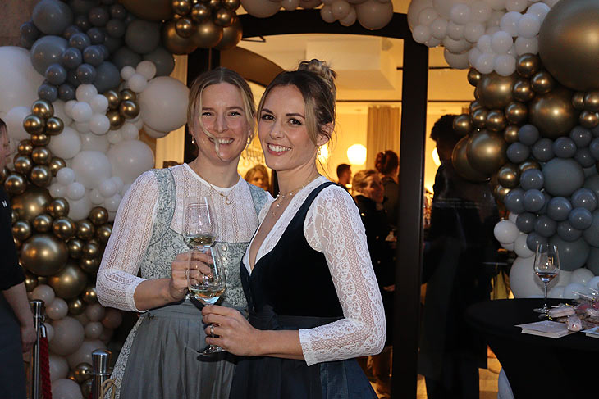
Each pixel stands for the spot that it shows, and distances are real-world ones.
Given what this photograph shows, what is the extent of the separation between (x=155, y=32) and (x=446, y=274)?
8.29 ft

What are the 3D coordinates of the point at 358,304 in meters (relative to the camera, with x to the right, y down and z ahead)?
(0.14, 0.24, 1.49)

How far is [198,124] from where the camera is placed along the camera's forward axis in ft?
7.29

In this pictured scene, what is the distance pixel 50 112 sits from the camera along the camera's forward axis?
3.68 m

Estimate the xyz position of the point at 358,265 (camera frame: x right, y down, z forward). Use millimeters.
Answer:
(140, 156, 1506)

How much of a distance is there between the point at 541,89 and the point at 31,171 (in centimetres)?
287

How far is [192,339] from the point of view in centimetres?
205

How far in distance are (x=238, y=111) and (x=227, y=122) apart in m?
0.06

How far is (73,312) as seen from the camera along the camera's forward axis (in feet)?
12.7

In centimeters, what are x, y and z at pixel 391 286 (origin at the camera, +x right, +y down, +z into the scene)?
(65, 61, 449)

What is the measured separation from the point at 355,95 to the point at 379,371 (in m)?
2.32

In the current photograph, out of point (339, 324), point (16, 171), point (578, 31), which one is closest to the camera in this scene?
point (339, 324)

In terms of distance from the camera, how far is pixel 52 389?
3799 mm

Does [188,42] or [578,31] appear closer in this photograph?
[578,31]

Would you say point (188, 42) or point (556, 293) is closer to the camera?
point (556, 293)

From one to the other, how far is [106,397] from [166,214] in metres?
0.62

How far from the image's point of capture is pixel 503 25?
3506mm

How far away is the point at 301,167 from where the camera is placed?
5.80 feet

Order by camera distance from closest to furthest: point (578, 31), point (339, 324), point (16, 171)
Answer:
point (339, 324), point (578, 31), point (16, 171)

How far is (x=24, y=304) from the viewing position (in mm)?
2969

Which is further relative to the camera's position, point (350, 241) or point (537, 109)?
point (537, 109)

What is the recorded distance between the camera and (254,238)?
179cm

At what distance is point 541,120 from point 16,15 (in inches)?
135
